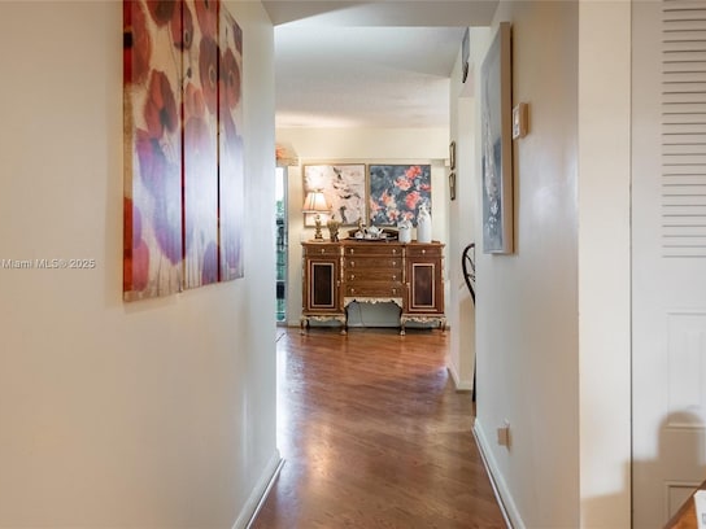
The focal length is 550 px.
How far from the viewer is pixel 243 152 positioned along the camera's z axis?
2.20 metres

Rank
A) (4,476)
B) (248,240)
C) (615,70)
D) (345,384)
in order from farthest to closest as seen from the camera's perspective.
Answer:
(345,384)
(248,240)
(615,70)
(4,476)

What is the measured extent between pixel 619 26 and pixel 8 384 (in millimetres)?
1550

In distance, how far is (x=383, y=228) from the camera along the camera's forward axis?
7.37m

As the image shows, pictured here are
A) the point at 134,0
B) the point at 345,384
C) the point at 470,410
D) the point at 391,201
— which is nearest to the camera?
the point at 134,0

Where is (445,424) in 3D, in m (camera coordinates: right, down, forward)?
(0.59, 1.01, 3.48)

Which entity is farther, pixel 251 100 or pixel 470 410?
pixel 470 410

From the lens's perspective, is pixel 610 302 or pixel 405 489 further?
pixel 405 489

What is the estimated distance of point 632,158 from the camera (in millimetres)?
1418

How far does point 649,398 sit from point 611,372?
0.12 m

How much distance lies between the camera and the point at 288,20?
2780 mm

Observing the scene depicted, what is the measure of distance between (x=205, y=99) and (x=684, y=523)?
165 cm

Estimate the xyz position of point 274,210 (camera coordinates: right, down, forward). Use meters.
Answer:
(-0.42, -0.29, 2.90)

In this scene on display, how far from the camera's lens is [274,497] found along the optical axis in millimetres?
2463

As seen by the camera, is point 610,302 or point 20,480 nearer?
point 20,480

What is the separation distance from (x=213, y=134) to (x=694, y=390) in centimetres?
157

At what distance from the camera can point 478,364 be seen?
327 centimetres

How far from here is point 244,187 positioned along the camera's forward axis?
7.31 ft

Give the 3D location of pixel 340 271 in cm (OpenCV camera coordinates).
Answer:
(-16, 9, 689)

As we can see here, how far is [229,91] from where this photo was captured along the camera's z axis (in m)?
1.96

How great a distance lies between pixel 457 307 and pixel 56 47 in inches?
152

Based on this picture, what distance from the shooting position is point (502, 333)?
2.48 meters

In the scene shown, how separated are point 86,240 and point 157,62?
52cm
